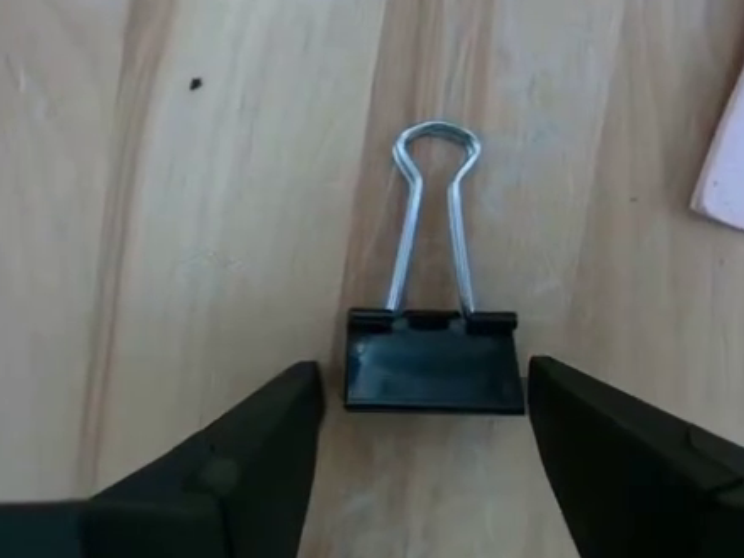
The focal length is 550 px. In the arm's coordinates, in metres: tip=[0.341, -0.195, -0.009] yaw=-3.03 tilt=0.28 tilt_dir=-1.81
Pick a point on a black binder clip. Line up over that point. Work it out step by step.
Black binder clip: pixel (432, 357)
Where the gripper would land: (416, 376)
Error right in the picture ≈ 0.001 m
Error up in the picture ≈ 0.007 m
Picture right, in the arm's axes = (cos(yaw), sin(yaw)) = (cos(-3.03), sin(-3.03)) = (-0.994, -0.111)
Picture up, in the arm's axes = (-sin(yaw), cos(yaw)) = (0.111, -0.994)
Move = error right · picture right + error up · picture up = 0.001 · (-0.994, -0.111) + 0.007 · (0.111, -0.994) = (0.000, -0.007) m
Goal = tip + move = (0.341, -0.195) + (0.000, -0.007) = (0.341, -0.202) m
Length of the move = √(0.000² + (-0.007)²) = 0.007 m
Lined up before moving (within 0.02 m)? 0.007 < 0.02, so yes
